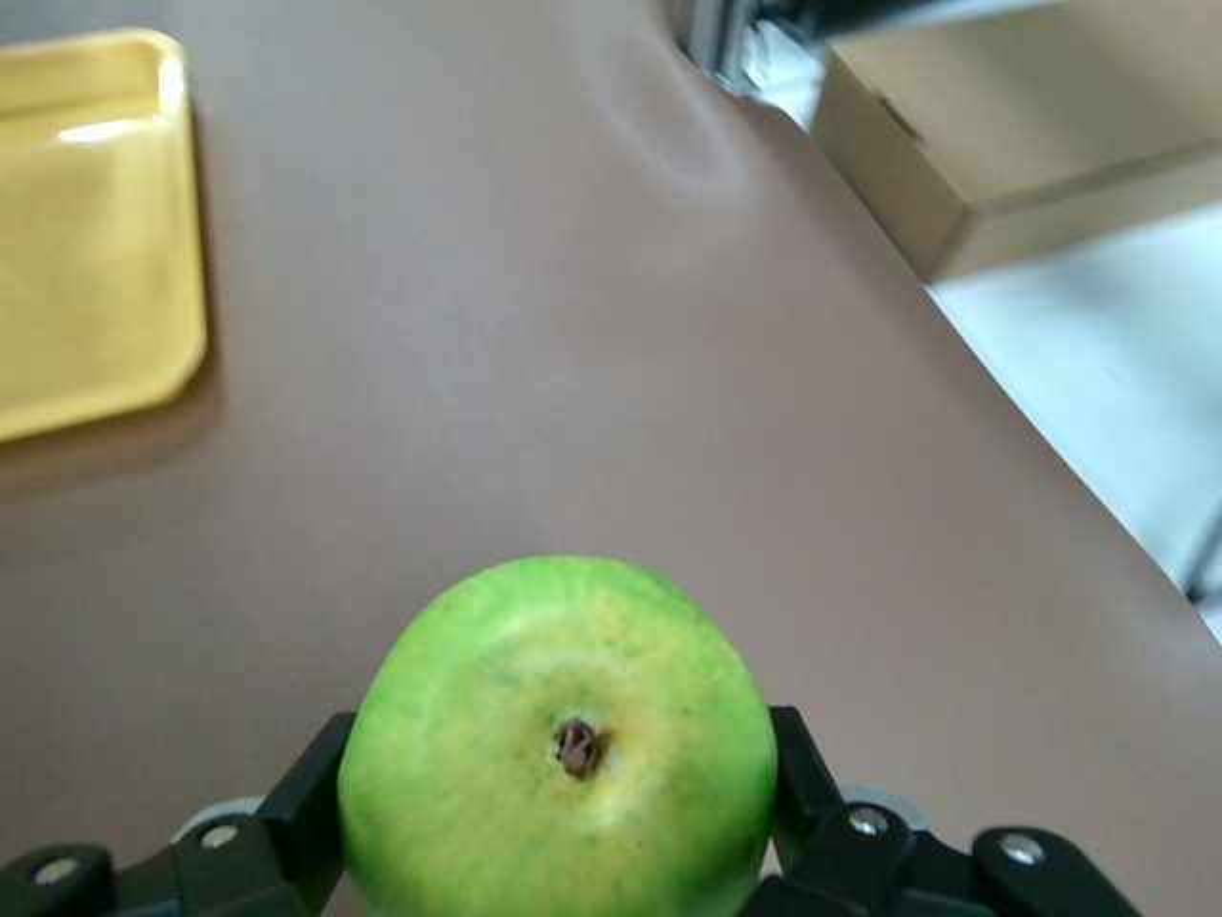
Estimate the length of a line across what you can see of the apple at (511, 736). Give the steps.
Actual size: about 7.0 cm
Opposite edges: (352, 736), (774, 736)
Size in the image = 774 - 352 = 422 px
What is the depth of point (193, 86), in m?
0.533
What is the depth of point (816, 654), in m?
0.332
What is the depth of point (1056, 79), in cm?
45.8
